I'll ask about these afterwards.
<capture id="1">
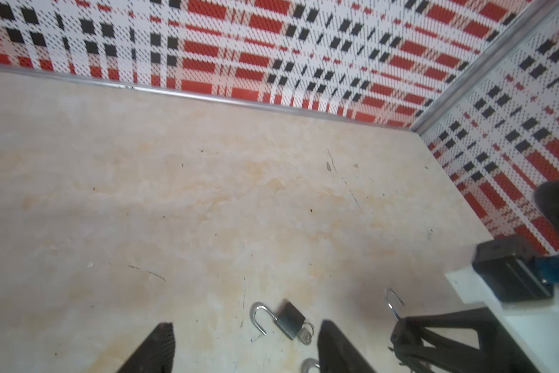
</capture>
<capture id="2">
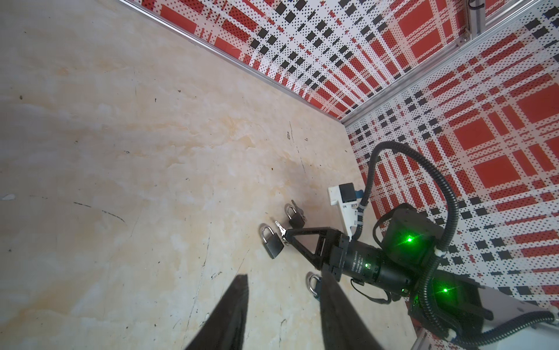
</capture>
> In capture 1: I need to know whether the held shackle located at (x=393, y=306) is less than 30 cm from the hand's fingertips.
nope
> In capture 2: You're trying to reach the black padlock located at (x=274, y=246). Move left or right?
left
